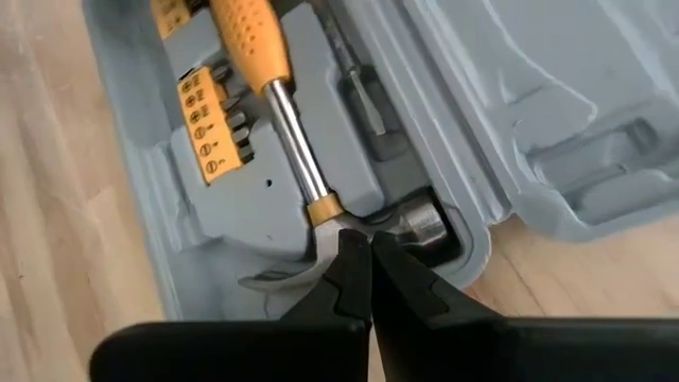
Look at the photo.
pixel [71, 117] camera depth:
14.9 cm
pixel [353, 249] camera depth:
8.8 cm
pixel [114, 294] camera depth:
14.0 cm
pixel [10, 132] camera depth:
16.2 cm
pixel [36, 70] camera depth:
15.7 cm
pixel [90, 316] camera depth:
14.3 cm
